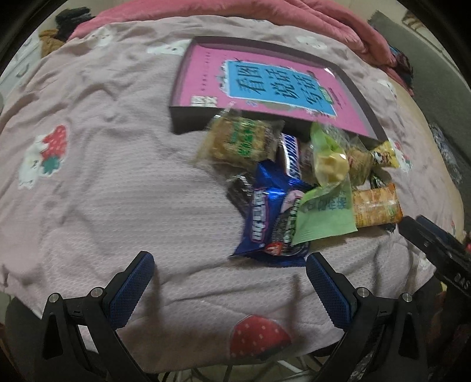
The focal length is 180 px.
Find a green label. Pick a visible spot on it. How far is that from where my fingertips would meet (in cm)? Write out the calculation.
Where the fingertips would meet: at (231, 248), depth ≈ 13.1 cm
Green label: at (244, 141), depth ≈ 14.4 cm
Ahead = object depth − fingertip depth = 14.4 − 13.1 = 1.3 cm
Right of the fingertips ≈ 1.1 cm
Down from the fingertips ≈ -8.4 cm
Total distance = √(ahead² + right² + down²) = √(1.3² + 1.1² + (-8.4)²) = 8.6 cm
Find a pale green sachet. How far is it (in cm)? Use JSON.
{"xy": [327, 217], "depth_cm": 13.7}
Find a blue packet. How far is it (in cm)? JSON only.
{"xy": [262, 223], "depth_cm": 11.8}
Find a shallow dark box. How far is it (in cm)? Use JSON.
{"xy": [188, 117], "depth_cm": 15.7}
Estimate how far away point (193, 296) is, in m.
0.123
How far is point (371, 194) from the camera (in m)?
0.146
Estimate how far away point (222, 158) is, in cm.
14.6
